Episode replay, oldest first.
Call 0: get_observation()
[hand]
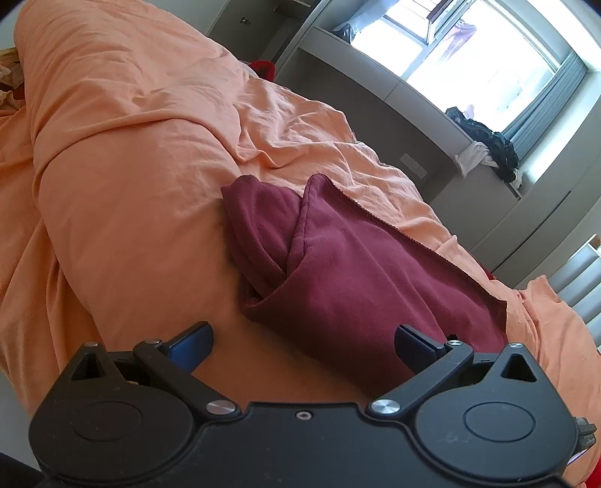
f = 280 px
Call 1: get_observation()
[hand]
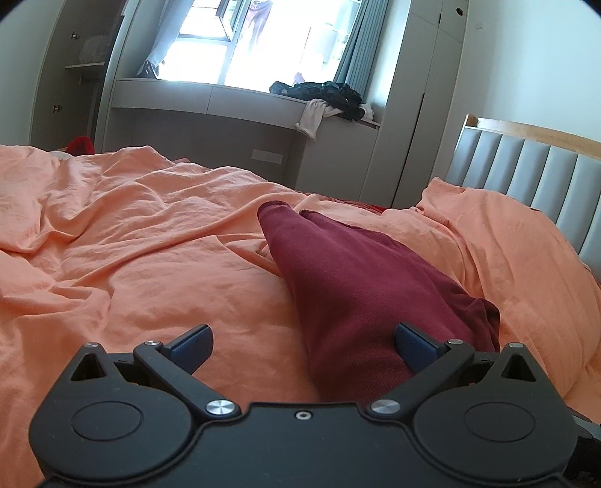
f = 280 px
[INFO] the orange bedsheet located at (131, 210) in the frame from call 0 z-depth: 15.1 centimeters
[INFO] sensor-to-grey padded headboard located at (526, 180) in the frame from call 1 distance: 90.1 centimeters
